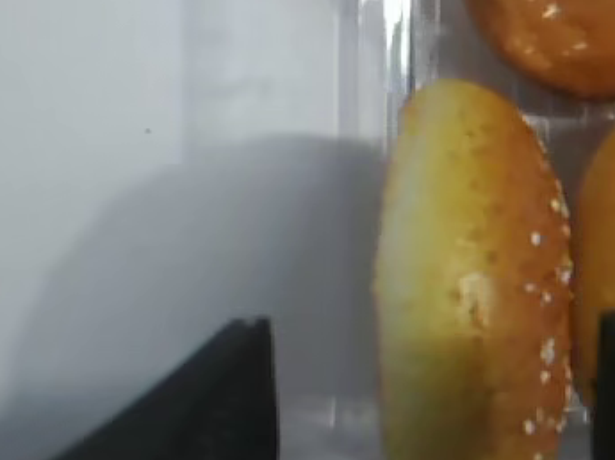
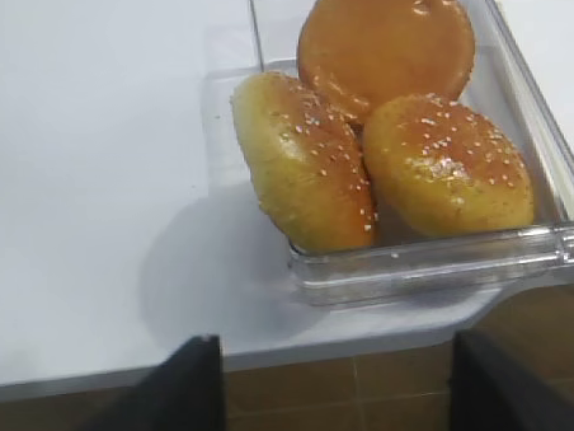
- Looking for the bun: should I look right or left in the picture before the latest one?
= right
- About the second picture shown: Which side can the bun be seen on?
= right
